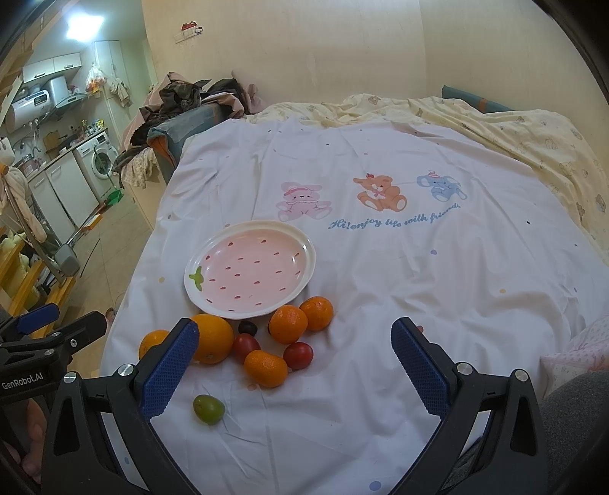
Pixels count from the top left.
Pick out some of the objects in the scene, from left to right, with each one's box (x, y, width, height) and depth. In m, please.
- dark clothing pile: [130, 79, 118, 67]; 0.736 m
- large orange: [138, 330, 32, 30]; 0.224 m
- pink strawberry plate: [184, 220, 132, 100]; 0.363 m
- large orange: [190, 314, 44, 50]; 0.235 m
- green fruit: [193, 395, 32, 30]; 0.179 m
- red tomato: [233, 333, 28, 31]; 0.247 m
- green fruit: [238, 320, 20, 17]; 0.272 m
- large orange: [244, 350, 44, 38]; 0.206 m
- large orange: [268, 305, 40, 40]; 0.236 m
- red tomato: [283, 342, 31, 28]; 0.229 m
- large orange: [300, 296, 34, 35]; 0.264 m

